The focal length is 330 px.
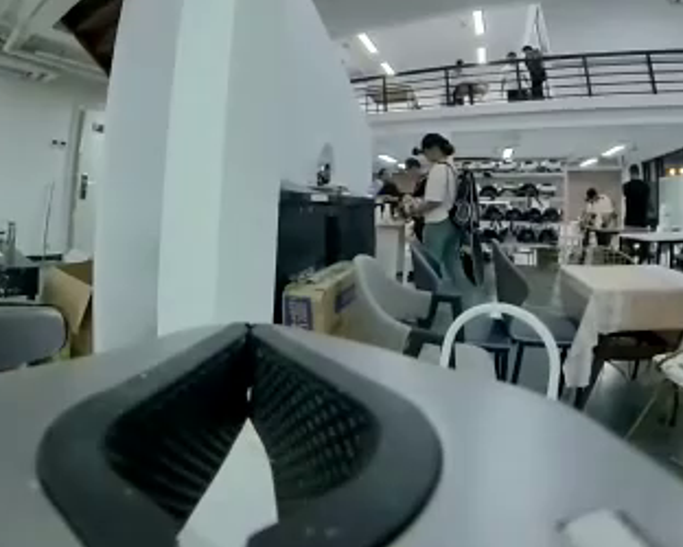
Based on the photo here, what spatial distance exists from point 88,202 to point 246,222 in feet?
11.483

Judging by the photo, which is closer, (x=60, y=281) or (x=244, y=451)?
(x=244, y=451)

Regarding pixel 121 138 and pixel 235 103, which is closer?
pixel 235 103

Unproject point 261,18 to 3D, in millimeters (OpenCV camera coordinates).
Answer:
(-180, -652, 666)

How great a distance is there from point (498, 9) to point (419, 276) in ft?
21.231

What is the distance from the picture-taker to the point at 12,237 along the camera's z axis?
4.465ft

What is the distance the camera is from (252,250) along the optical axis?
2.659 ft

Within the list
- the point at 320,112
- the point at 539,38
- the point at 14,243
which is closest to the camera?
the point at 14,243

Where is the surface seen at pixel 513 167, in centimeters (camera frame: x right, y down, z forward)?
(312.3, -168.3, 564.4)

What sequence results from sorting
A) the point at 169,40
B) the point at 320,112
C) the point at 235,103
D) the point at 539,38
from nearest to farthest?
the point at 235,103 < the point at 169,40 < the point at 320,112 < the point at 539,38

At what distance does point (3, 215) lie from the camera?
230.1 centimetres

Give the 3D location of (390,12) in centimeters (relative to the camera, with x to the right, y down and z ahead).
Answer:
(131.8, -512.3, 545.4)

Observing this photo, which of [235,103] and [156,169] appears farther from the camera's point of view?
[156,169]

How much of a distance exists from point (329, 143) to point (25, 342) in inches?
131.33

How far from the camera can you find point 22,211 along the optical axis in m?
2.494

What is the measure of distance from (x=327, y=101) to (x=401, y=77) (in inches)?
156.95

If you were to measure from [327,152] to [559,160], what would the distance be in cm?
467.0

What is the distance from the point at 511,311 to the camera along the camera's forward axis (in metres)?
0.592

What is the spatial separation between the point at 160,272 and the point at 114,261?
0.767m

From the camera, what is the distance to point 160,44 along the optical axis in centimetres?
113.1

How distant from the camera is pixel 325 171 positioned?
314.4 cm

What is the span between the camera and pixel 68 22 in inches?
59.55

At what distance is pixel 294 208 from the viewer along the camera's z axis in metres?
1.294
